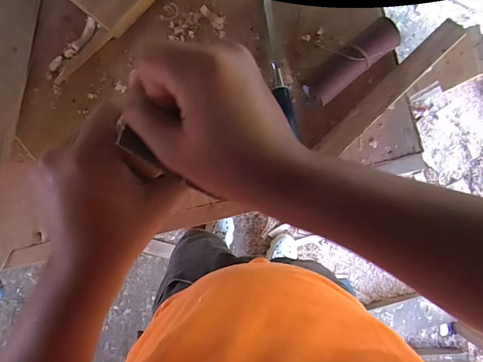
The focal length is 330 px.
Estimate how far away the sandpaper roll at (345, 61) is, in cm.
34.3
